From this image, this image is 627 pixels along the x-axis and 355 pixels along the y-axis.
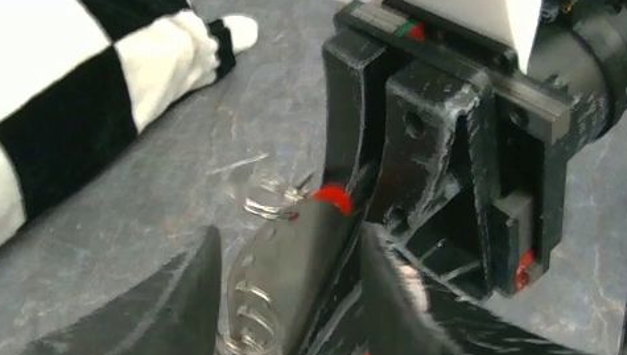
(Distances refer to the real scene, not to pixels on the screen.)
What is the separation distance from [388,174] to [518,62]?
4.6cm

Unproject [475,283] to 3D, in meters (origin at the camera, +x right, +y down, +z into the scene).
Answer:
(0.056, 0.036, 0.199)

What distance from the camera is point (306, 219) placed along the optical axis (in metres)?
0.180

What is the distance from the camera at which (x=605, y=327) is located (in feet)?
1.570

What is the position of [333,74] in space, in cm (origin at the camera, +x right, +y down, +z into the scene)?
(0.6, -3.1, 17.0)

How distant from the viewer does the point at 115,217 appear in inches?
22.03

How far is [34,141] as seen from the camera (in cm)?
48.2

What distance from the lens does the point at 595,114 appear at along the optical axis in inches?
6.99

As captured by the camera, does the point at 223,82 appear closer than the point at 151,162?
No

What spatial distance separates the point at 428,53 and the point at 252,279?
8.6 cm

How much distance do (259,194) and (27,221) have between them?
0.723ft

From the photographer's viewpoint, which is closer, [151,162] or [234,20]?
[151,162]

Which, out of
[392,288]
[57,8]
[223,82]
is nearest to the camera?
[392,288]

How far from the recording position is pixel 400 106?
15.1 cm

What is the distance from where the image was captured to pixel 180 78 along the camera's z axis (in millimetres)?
636

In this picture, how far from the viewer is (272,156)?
24.47 inches

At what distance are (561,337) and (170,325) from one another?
1.454 feet

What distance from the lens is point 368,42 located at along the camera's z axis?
162 mm

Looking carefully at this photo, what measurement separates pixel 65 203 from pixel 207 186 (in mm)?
145

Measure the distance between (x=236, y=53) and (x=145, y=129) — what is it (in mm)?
177

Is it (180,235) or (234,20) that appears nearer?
(180,235)

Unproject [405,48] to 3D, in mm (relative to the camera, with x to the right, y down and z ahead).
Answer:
(25, -35, 155)

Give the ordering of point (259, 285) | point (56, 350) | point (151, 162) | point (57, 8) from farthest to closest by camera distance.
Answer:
point (151, 162) > point (57, 8) > point (259, 285) > point (56, 350)
